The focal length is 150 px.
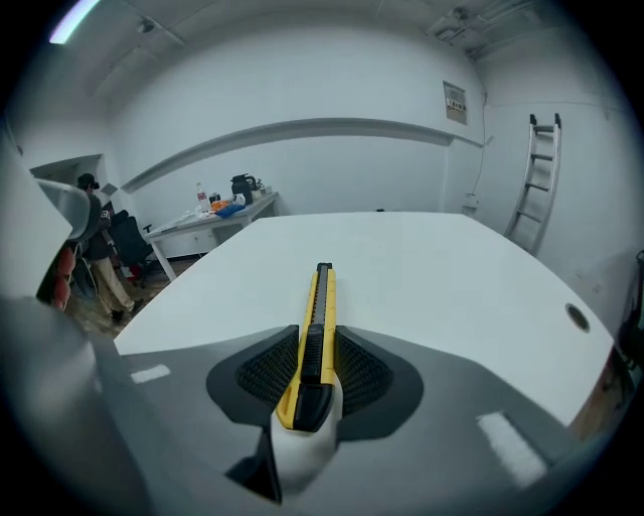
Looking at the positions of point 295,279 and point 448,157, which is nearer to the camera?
point 295,279

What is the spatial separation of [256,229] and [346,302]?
423 mm

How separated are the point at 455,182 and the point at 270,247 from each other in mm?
2750

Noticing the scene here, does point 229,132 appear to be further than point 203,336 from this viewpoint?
Yes

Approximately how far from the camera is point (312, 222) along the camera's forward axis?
50.6 cm

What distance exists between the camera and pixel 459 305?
6.04 inches

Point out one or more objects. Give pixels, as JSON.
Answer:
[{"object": "aluminium ladder", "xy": [534, 180]}]

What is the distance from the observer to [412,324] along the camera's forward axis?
14.6 cm

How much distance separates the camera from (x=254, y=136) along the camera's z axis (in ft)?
4.750

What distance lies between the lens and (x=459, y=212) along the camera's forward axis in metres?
1.935

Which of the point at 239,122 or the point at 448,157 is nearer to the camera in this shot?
the point at 239,122

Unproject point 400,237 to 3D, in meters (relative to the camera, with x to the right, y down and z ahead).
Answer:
(0.194, -0.045, 0.349)

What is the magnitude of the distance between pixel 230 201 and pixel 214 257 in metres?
0.947

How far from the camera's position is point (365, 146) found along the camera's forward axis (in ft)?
5.116

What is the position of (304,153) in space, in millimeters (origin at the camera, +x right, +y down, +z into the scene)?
(-207, -1199, 1590)

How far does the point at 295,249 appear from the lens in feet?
1.081

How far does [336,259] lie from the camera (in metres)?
0.280

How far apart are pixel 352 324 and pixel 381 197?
204.5 centimetres
